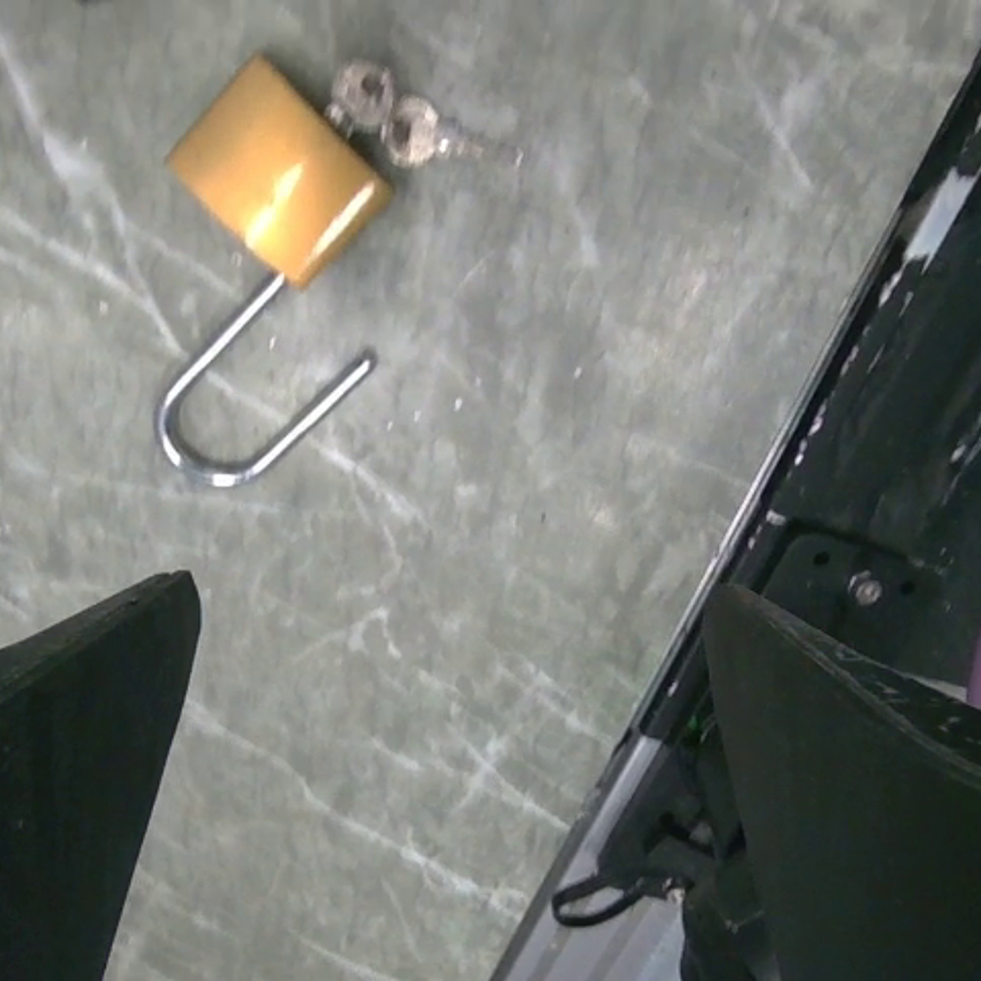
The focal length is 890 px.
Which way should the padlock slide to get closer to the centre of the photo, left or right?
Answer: Right
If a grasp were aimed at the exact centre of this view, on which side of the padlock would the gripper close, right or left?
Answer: Right
